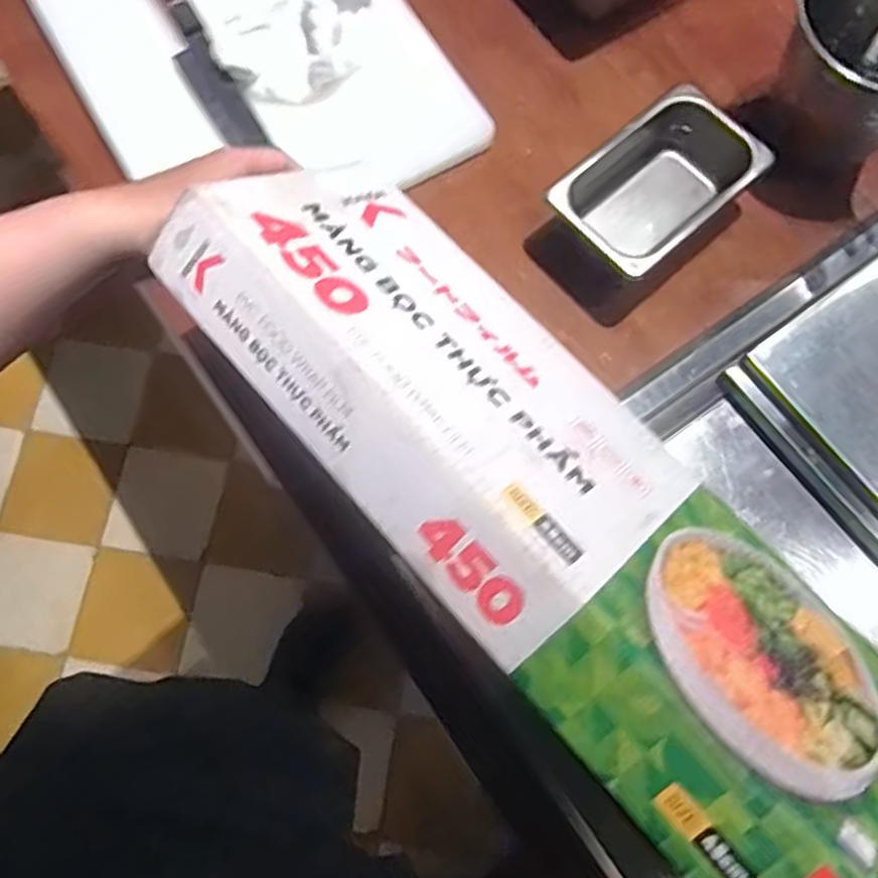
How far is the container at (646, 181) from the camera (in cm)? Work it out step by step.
Edges: (587, 239), (730, 118)
Real size: about 15.7 cm
Size in pixels = sqrt((730 - 587)^2 + (239 - 118)^2) = 187 px
Focal length: about 760 px
Depth = focal length * real size / size in pixels = 760 * 15.7 / 187 = 63.8 cm
